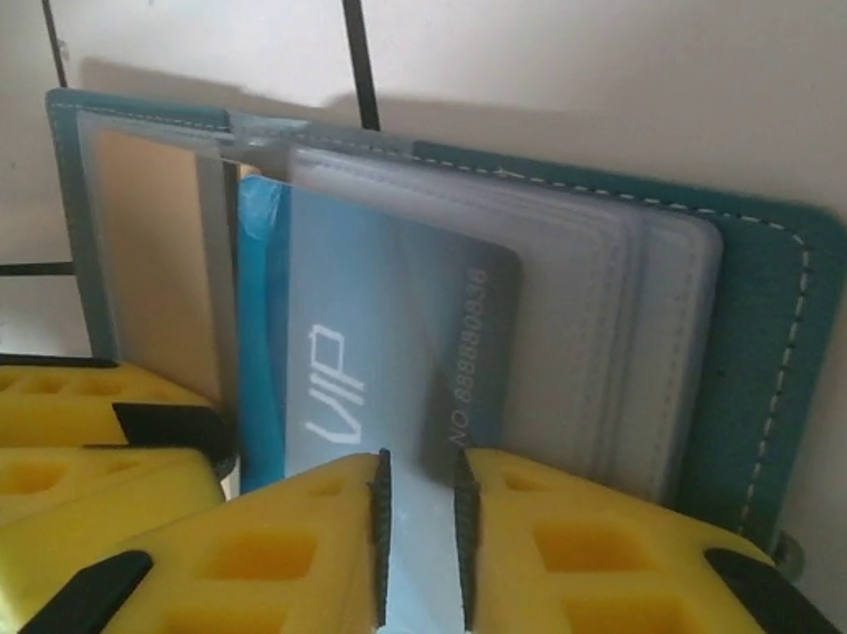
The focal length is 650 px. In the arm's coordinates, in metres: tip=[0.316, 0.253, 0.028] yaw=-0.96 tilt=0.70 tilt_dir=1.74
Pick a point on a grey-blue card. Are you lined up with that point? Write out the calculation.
Grey-blue card: at (396, 323)
Where the gripper would land if lowered straight down: (444, 471)
Gap right in the picture ≈ -0.008 m
Gap up in the picture ≈ 0.022 m
Picture right, in the arm's axes = (cos(yaw), sin(yaw)) = (cos(-0.96), sin(-0.96)) = (0.574, -0.819)
Picture up, in the arm's axes = (-sin(yaw), cos(yaw)) = (0.819, 0.574)
Move = gap right · picture right + gap up · picture up = -0.008 · (0.574, -0.819) + 0.022 · (0.819, 0.574) = (0.013, 0.019) m
New position = tip + move = (0.316, 0.253) + (0.013, 0.019) = (0.329, 0.272) m
Length of the move = √(0.013² + 0.019²) = 0.023 m
Lined up (within 0.02 m)? 0.023 ≥ 0.02, so no
